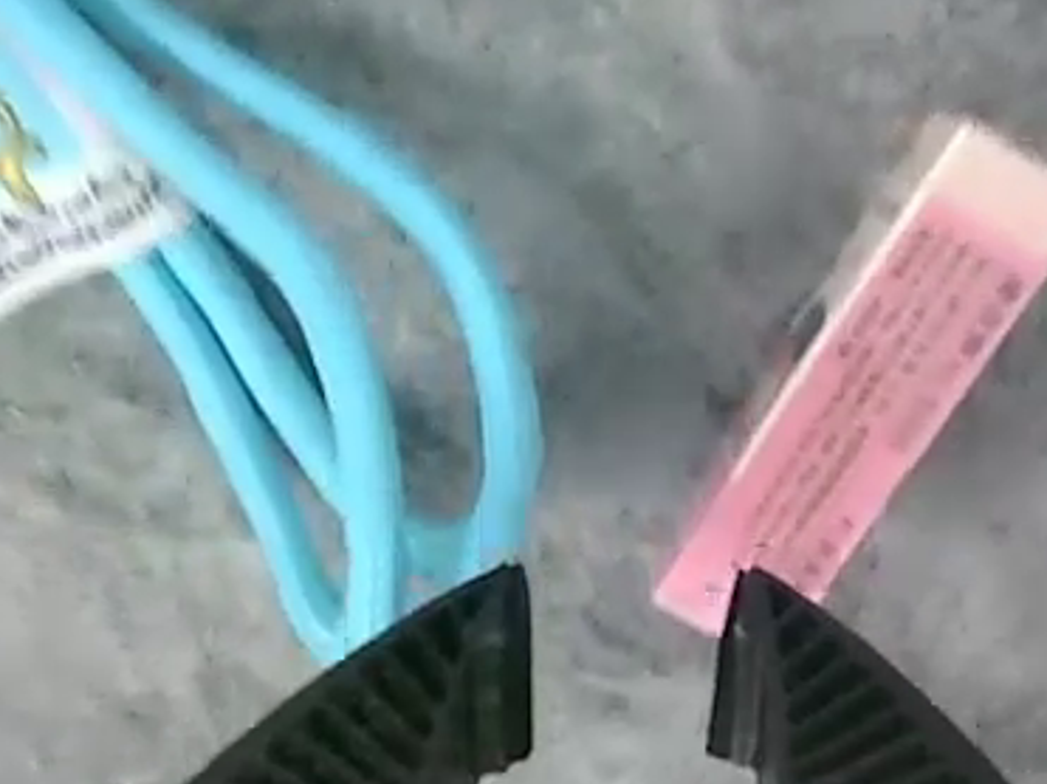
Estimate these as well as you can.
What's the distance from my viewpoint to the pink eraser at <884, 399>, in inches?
5.2 in

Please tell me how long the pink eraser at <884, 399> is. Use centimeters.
6.1 cm

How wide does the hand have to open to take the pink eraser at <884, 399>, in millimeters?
17 mm

